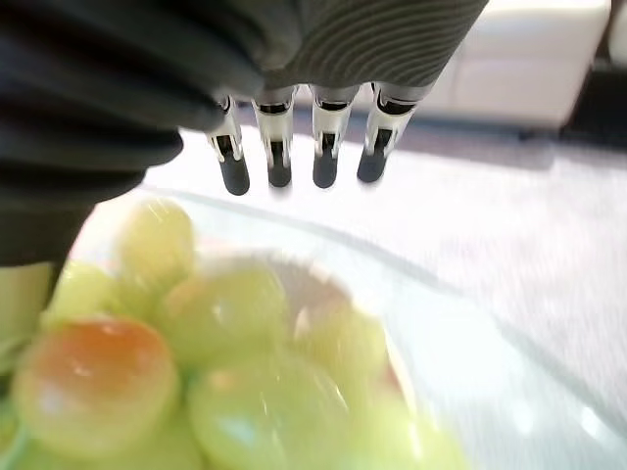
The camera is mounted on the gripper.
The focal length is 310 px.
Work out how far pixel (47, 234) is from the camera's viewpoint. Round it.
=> It's 0.09m away.
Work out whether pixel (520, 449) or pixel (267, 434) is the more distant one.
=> It's pixel (520, 449).
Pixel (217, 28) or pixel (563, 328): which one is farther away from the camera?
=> It would be pixel (563, 328).
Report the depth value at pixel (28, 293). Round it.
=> Pixel (28, 293) sits about 0.09m away.
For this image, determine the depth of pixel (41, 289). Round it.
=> That's 0.09m.
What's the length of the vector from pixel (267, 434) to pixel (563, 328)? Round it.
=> Just about 0.19m.
